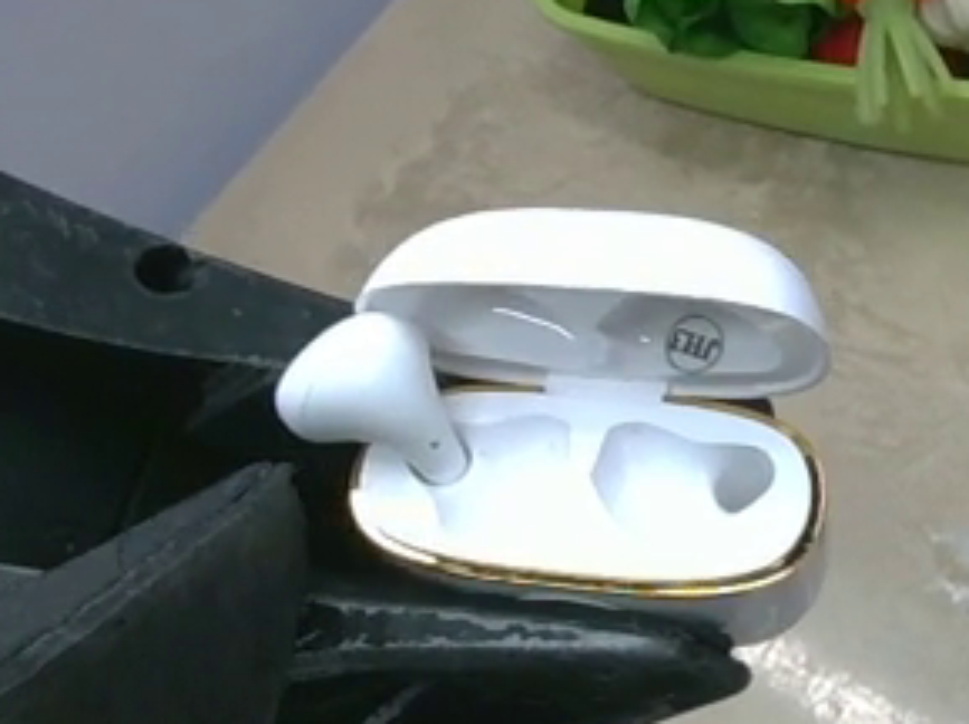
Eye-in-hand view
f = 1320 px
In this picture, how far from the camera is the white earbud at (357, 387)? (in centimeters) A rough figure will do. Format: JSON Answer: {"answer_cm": 14}
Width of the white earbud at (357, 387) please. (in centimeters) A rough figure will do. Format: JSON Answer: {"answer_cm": 2}
